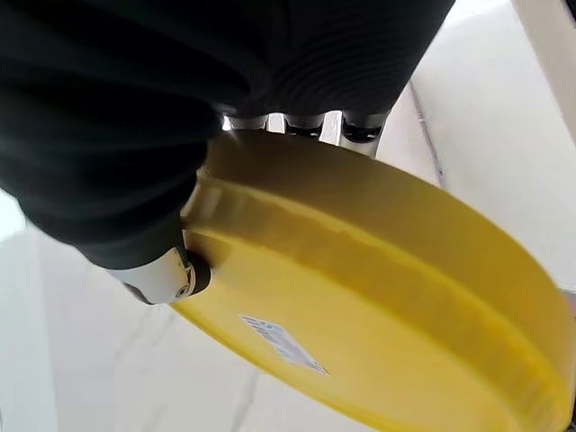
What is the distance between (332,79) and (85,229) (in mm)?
73

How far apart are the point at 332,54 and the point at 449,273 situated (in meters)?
0.067

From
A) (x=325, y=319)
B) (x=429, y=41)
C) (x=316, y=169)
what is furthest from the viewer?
(x=325, y=319)

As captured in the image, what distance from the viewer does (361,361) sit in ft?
0.458

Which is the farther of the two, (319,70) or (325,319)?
(325,319)

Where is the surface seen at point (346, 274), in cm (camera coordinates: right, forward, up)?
(2.2, 8.5, -1.3)

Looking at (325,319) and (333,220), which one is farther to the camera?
(325,319)

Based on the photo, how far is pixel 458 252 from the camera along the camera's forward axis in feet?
0.280

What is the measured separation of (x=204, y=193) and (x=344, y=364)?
0.398 feet

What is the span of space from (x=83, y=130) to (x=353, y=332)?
10.8 cm

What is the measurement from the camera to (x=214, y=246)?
0.114 metres

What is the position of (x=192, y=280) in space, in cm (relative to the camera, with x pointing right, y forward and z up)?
(-3.3, 11.7, -2.0)

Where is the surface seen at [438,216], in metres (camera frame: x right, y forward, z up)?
(0.051, 0.088, 0.005)

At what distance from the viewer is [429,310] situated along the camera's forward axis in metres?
0.084

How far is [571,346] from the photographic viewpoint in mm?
86

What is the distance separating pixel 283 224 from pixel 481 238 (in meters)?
0.062

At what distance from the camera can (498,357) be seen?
8.5cm

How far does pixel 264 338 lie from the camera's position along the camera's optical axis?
0.611 ft

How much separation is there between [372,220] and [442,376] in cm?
7.7

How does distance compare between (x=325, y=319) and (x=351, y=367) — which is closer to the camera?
(x=325, y=319)

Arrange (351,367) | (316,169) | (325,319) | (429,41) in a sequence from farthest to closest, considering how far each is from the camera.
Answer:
(351,367) > (325,319) > (316,169) > (429,41)

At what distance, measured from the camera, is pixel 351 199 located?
0.286 feet

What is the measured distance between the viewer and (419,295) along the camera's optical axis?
0.084 meters
